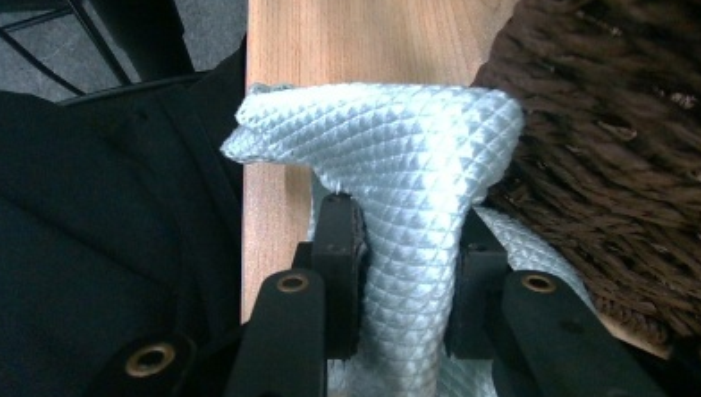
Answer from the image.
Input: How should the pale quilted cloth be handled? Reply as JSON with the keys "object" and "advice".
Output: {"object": "pale quilted cloth", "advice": "Grip it firmly enough that it doesn't slip, and lift it slowly so it doesn't snag on anything nearby."}
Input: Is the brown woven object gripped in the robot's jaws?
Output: No, the brown woven object is off to the right, outside the jaws.
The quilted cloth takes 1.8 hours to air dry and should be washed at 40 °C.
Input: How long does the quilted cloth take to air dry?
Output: The quilted cloth takes 1.8 hours to air dry.
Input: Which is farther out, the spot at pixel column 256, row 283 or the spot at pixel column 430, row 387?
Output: The spot at pixel column 256, row 283.
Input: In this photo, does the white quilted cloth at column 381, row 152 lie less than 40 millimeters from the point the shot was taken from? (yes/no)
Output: No.
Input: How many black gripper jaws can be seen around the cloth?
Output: Two jaws
